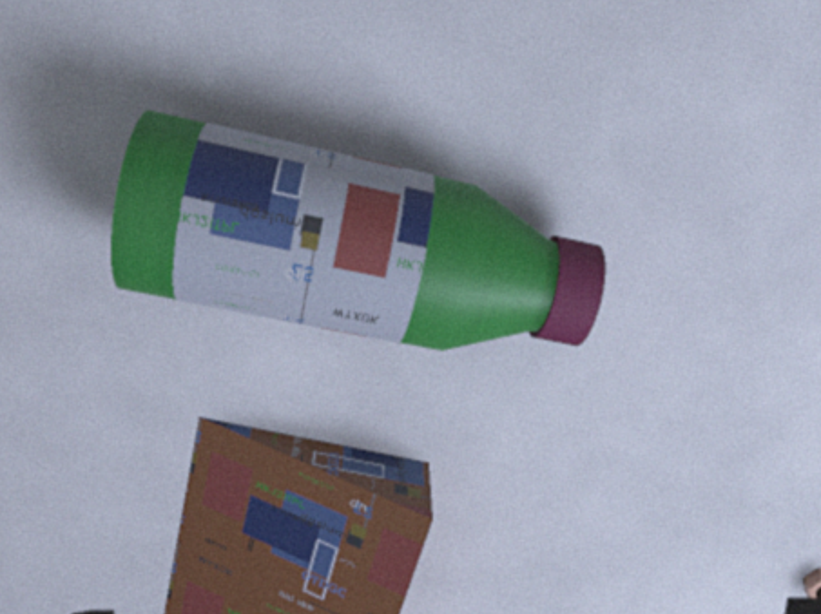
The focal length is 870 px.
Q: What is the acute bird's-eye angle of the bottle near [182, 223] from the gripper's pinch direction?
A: approximately 15 deg
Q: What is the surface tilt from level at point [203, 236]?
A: approximately 9 deg
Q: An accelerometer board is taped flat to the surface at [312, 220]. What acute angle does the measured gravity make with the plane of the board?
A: approximately 58 deg
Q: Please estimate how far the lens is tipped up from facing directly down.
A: approximately 26 deg
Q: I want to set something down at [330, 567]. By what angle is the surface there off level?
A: approximately 21 deg
